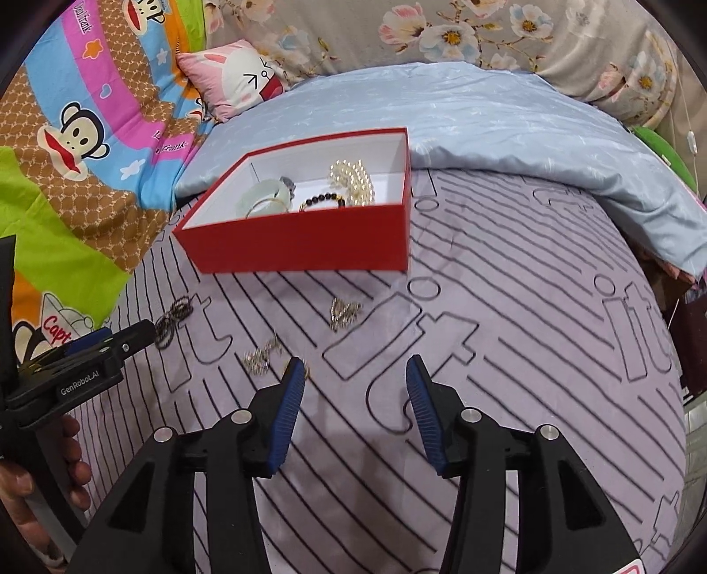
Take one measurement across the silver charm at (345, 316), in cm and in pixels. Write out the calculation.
Physical size ≈ 2.1 cm
Edge pixels: (330, 313), (357, 319)
Size in the image = √((357 - 330)² + (319 - 313)²) = 28 px
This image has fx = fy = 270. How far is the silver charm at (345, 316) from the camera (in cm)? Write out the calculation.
Distance = focal length × physical size / size in the image = 270 × 2.1 / 28 = 20.2 cm
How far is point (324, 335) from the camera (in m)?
0.202
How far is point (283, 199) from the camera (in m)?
0.302
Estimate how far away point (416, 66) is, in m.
0.708
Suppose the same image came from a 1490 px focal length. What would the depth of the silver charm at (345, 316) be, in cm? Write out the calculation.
Distance = focal length × physical size / size in the image = 1490 × 2.1 / 28 = 111.8 cm
